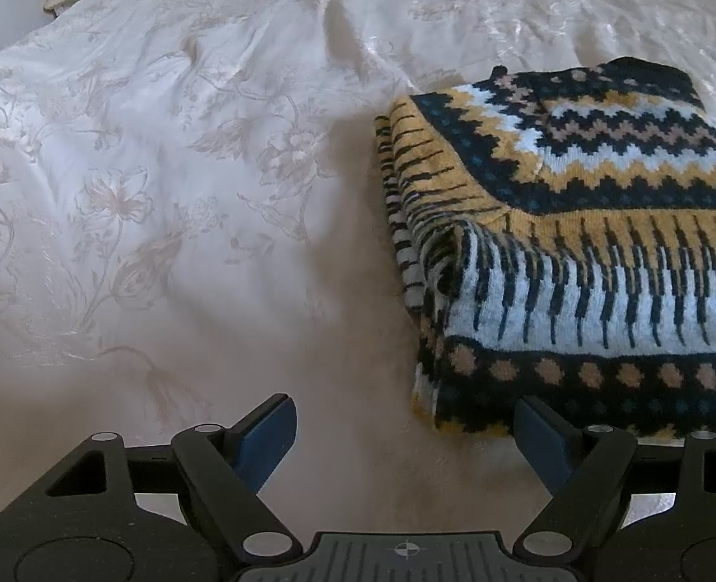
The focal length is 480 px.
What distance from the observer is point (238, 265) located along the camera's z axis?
22.8cm

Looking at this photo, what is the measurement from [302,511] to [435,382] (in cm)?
7.0

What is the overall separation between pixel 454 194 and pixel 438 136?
0.046 meters

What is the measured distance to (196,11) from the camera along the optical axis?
0.437m

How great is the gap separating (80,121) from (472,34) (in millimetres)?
334

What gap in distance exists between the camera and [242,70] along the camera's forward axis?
35.5 cm

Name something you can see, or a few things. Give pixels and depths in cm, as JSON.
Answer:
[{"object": "cream bedspread", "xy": [157, 191], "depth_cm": 25.8}, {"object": "patterned sweater", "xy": [596, 254], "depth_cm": 17.7}]

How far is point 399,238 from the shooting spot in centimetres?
22.4

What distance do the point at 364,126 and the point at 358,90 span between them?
4.7cm

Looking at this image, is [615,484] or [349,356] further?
[349,356]

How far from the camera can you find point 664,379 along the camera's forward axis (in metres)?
0.148

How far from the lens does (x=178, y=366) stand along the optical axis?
0.635ft

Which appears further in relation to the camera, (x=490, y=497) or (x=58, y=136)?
(x=58, y=136)

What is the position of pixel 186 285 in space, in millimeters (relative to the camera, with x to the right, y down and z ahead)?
(-82, -2, 217)

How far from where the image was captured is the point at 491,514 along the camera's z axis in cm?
15.2

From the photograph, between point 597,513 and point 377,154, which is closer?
point 597,513

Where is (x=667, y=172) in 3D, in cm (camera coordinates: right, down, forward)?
(15.6, -6.2, 19.9)

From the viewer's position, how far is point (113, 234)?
23.7cm
